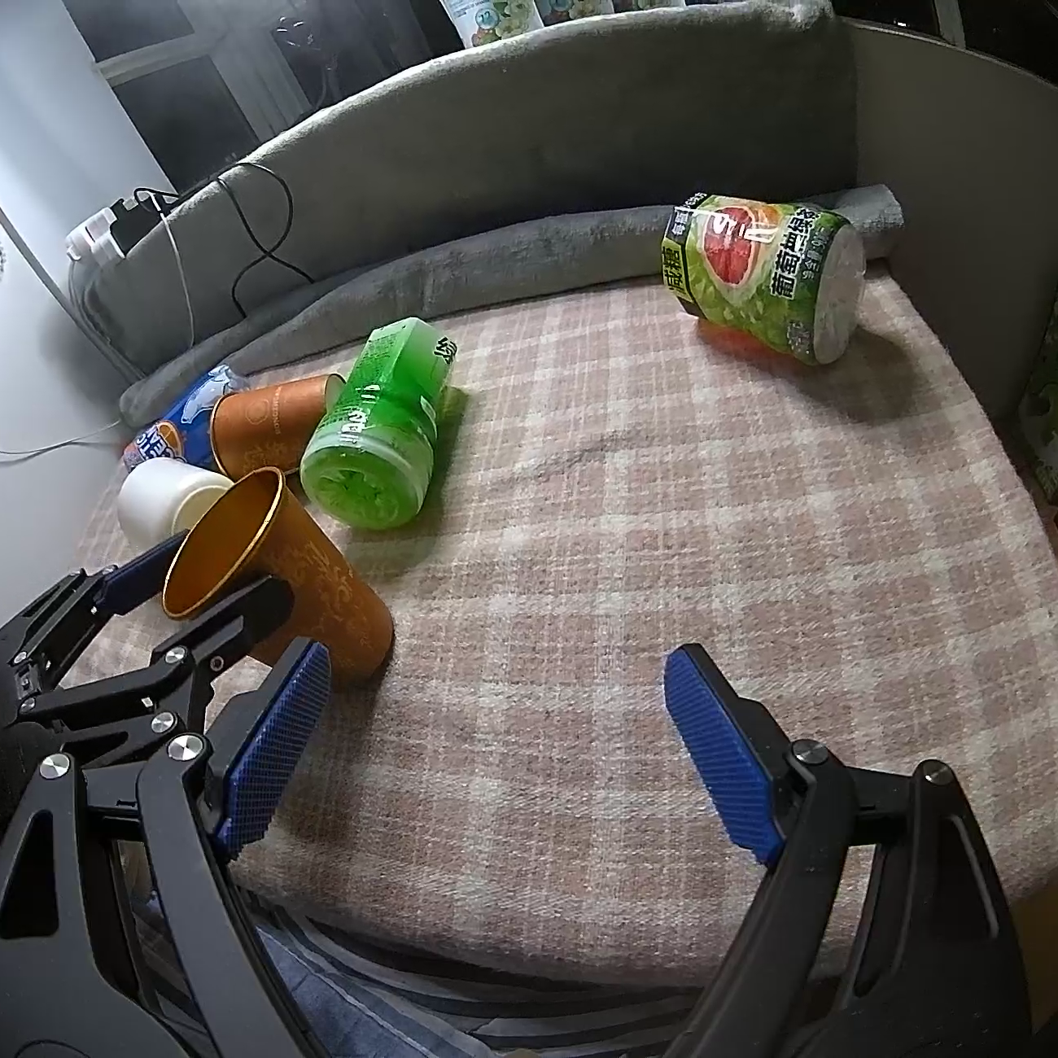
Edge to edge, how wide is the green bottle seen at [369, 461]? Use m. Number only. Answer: 0.056
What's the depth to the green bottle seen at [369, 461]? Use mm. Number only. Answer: 225
